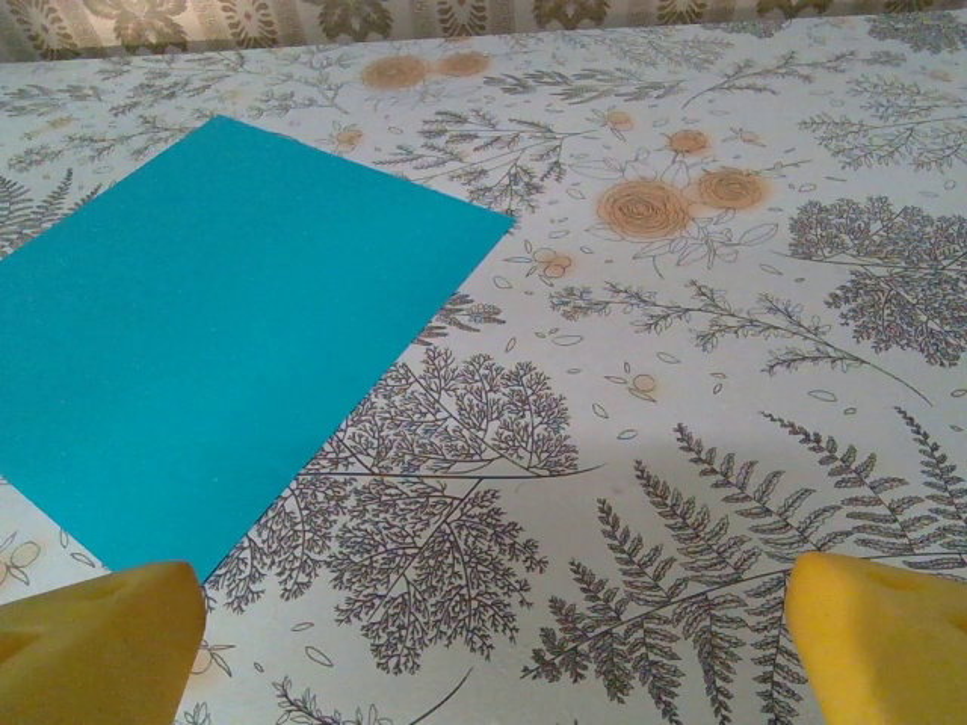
Operator: What left-right shift would put the TCP in line with the teal paper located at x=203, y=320? (Unit: cm) Use a full sentence.
Robot: Lining my fingers up with the teal paper takes a sideways move of 11.4 centimetres to the left.
Operator: The teal paper: how far in front of the fingers, along the direction the hand points? (Unit: cm) Use a full sentence.
Robot: The gripper's remaining advance to be level with the teal paper is 15.2 centimetres.
